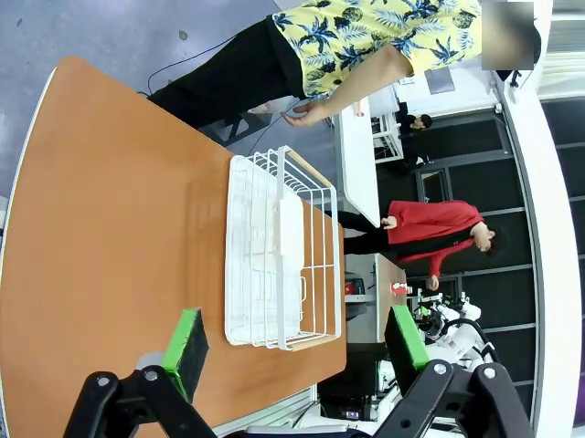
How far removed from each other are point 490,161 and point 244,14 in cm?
455.1

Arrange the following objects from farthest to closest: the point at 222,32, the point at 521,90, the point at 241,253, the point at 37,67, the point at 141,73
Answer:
1. the point at 521,90
2. the point at 222,32
3. the point at 141,73
4. the point at 37,67
5. the point at 241,253

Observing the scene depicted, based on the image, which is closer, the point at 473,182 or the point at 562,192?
the point at 562,192

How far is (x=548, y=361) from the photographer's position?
11.039 feet

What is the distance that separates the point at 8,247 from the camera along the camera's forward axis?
295mm

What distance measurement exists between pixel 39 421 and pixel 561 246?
5.506 m

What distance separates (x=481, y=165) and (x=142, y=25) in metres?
5.312

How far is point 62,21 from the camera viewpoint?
39.81 inches

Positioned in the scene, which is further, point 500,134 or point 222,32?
point 500,134

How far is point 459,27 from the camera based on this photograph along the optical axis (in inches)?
27.30

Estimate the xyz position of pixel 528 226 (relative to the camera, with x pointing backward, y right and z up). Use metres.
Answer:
(-4.363, 3.784, -0.043)

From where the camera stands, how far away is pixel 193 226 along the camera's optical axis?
0.606 m

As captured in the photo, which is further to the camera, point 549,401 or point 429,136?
point 429,136

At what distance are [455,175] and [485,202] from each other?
0.684m

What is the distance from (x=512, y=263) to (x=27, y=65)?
579.1 cm

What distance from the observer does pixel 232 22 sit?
2275 millimetres

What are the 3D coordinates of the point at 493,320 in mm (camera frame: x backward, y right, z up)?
(-4262, 3061, -1475)

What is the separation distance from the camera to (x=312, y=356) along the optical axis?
960mm

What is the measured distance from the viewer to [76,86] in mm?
396

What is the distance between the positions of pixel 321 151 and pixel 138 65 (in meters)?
2.253

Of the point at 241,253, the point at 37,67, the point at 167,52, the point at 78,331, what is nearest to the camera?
the point at 78,331

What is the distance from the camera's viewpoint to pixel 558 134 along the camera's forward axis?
404.4 centimetres

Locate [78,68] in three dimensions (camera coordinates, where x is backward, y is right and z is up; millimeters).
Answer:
(-397, -331, 240)
